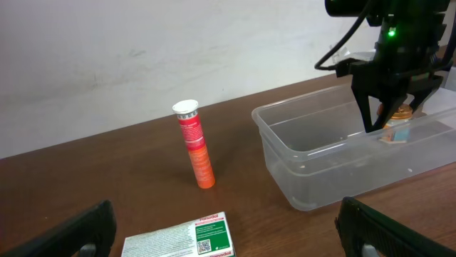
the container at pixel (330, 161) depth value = 24.3 cm.
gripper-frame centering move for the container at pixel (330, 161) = Right by 10.8 cm / down by 6.6 cm.
